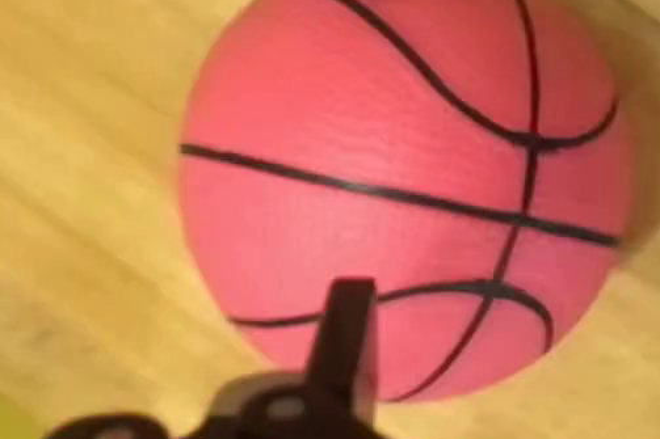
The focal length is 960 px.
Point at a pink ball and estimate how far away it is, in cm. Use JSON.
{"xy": [407, 156], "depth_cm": 21.3}
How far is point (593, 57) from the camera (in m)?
0.244
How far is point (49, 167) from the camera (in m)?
0.375
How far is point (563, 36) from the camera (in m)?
0.237
